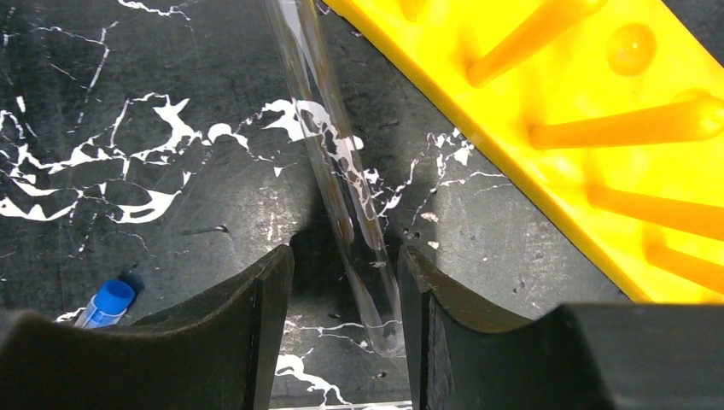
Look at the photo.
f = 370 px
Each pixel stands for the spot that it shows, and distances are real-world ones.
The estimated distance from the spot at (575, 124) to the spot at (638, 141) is 2.6 cm.
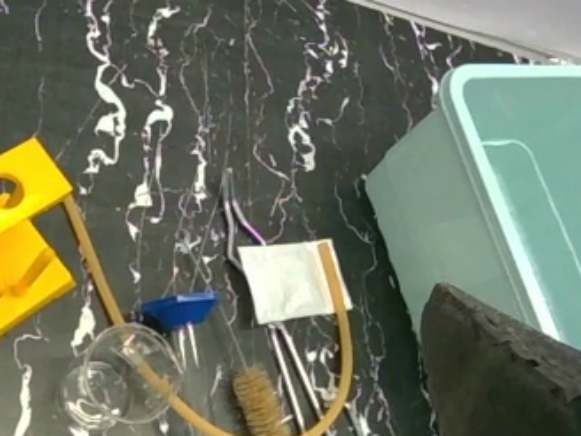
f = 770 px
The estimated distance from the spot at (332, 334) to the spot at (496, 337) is 48.4 cm.
